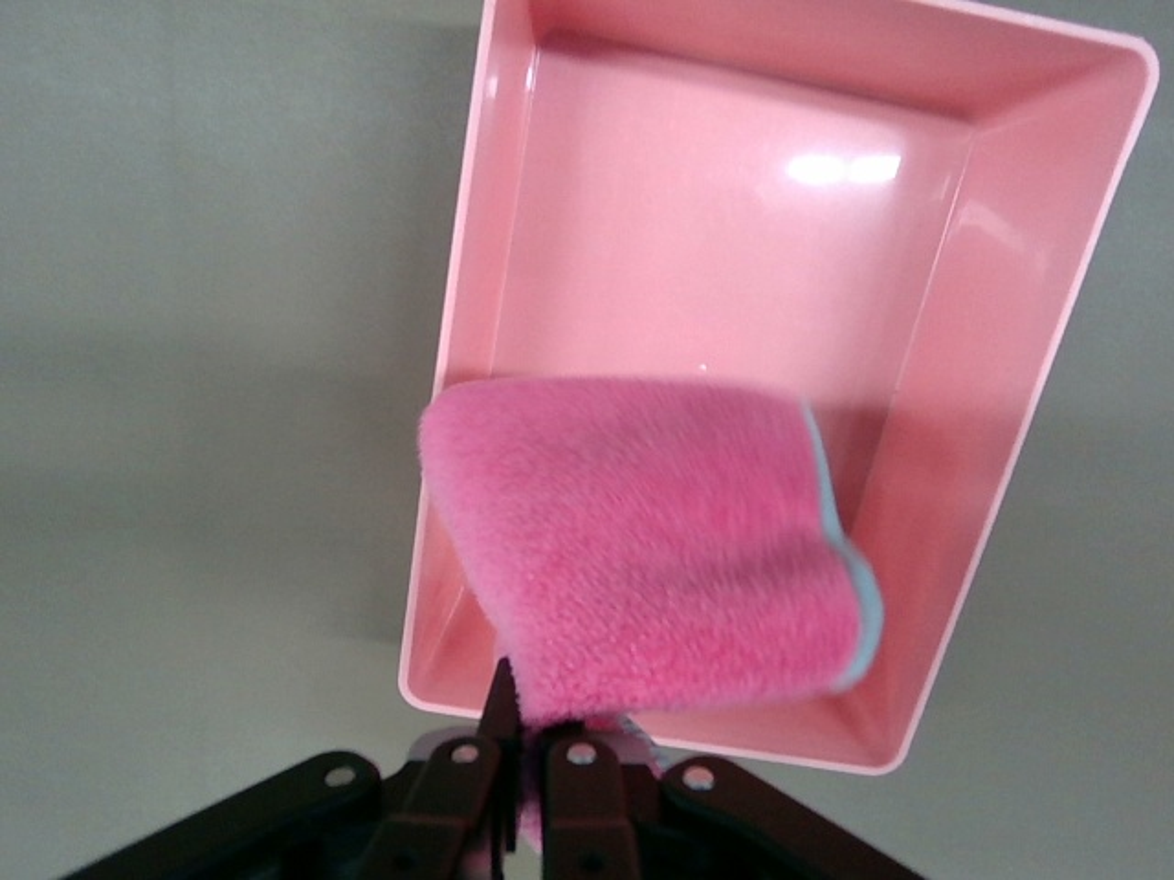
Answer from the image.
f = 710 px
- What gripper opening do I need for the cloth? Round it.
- 3 inches
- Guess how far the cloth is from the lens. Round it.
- 6 inches
